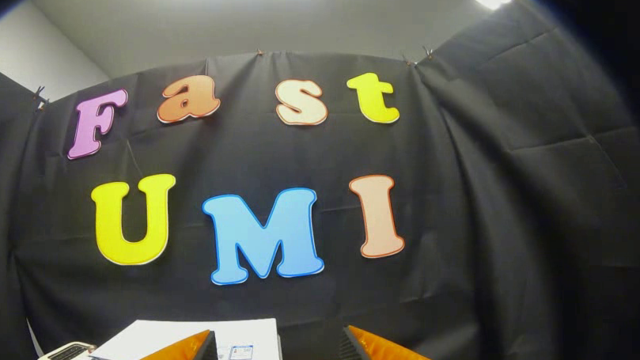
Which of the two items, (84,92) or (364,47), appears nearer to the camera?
(84,92)

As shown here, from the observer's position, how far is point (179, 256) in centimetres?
62.3

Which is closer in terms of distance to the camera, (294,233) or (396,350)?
(396,350)

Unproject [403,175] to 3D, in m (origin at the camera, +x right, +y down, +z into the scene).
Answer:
(0.308, -0.029, 0.908)

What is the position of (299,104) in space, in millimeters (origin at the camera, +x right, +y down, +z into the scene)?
(-64, -311, 885)

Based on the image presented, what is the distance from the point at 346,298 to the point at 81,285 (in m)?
0.900

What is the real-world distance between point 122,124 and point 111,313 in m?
0.743

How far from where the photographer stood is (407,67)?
3.527 feet

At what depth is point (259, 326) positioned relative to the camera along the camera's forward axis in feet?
1.596

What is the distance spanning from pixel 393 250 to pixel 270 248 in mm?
410

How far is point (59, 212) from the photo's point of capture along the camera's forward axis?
522 mm

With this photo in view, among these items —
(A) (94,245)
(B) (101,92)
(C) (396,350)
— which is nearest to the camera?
(C) (396,350)

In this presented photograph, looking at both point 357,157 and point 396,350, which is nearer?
point 396,350

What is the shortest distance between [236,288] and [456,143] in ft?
3.213

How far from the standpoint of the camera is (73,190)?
0.562m

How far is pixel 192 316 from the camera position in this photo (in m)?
0.575

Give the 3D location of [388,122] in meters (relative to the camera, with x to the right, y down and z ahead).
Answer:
(0.274, -0.263, 0.955)

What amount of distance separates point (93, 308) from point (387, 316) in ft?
3.299

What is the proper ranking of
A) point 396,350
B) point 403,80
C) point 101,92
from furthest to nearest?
point 403,80, point 101,92, point 396,350

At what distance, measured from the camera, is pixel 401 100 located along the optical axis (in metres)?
1.010

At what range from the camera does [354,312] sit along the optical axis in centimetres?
70.2

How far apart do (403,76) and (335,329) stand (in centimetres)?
119.5

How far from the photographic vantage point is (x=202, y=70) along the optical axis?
824 mm
